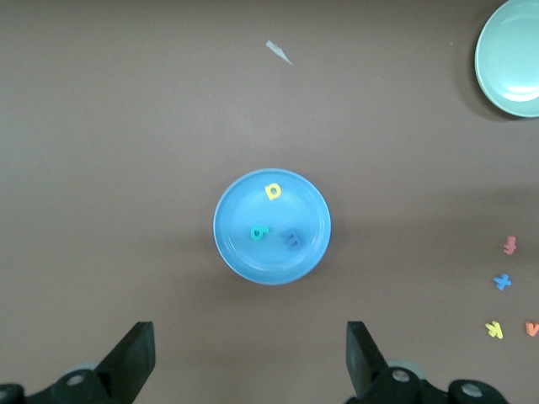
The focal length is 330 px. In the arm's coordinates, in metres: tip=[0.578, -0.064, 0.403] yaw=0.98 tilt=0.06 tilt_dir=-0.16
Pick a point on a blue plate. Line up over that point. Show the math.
Blue plate: at (272, 222)
Going straight down, the gripper lands at: (260, 208)
Offset right in the picture: about 0.020 m
Offset up in the picture: about -0.024 m
Picture right, in the arm's axes = (cos(yaw), sin(yaw)) = (cos(0.98), sin(0.98)) = (0.557, 0.830)
Picture up, in the arm's axes = (-sin(yaw), cos(yaw)) = (-0.830, 0.557)
Move = offset right * picture right + offset up * picture up = 0.020 * (0.557, 0.830) + (-0.024) * (-0.830, 0.557) = (0.031, 0.003) m
Goal = tip + move = (0.578, -0.064) + (0.031, 0.003) = (0.609, -0.061) m
Distance to move = sqrt(0.031^2 + 0.003^2) = 0.031 m
Lined up already (within 0.02 m)? 0.031 >= 0.02, so no
